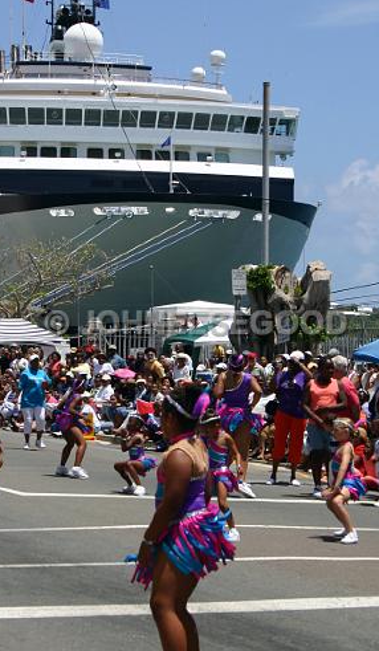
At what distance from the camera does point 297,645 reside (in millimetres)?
7977

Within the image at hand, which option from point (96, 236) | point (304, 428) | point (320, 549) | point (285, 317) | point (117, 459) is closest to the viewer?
point (320, 549)

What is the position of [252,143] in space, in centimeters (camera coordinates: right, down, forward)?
(224, -647, 5203)

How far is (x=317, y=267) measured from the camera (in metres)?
27.6

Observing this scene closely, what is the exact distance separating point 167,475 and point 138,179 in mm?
42944

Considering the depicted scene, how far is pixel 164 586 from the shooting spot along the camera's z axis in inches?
261

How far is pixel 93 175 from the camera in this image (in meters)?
49.0

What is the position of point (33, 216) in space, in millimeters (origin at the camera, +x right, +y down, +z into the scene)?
(-4968, -3467, 46601)

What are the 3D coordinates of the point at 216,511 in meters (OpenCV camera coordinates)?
(0.13, 0.86, 6.79)

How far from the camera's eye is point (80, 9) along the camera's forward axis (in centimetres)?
6425

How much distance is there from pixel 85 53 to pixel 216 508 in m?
52.7

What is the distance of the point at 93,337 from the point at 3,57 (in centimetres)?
2097

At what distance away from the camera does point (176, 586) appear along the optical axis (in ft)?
21.8

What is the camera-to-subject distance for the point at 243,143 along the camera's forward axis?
5166 centimetres

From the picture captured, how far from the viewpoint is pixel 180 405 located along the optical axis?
6808 millimetres

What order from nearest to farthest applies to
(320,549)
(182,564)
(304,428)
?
(182,564) → (320,549) → (304,428)

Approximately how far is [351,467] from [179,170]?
3766 centimetres

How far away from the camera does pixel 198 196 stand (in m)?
47.4

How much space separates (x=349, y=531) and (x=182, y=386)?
5.72m

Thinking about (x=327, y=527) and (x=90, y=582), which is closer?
(x=90, y=582)

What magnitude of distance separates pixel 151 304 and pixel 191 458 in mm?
39198

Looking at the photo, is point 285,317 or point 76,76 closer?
point 285,317

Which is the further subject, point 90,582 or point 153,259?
point 153,259
